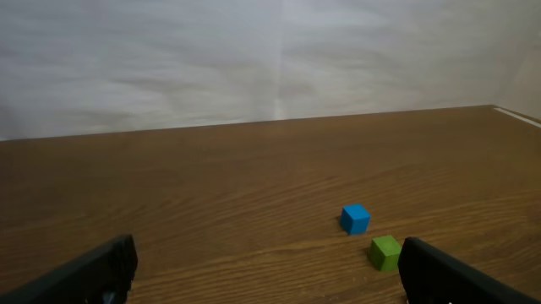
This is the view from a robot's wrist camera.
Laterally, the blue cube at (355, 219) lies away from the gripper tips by 10 cm to the right.
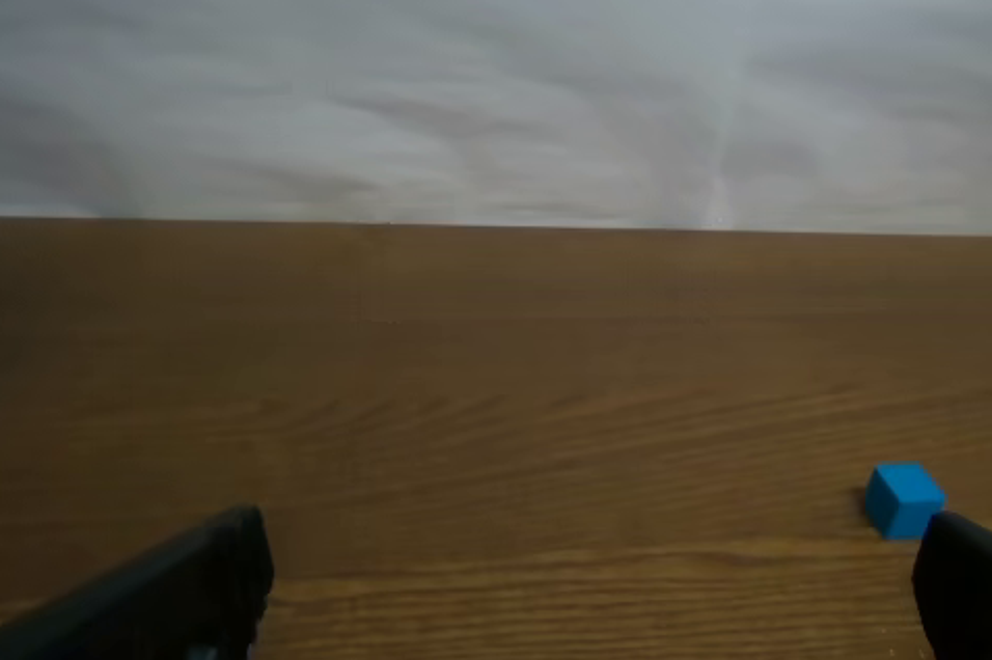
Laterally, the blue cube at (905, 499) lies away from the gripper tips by 15 cm to the right.
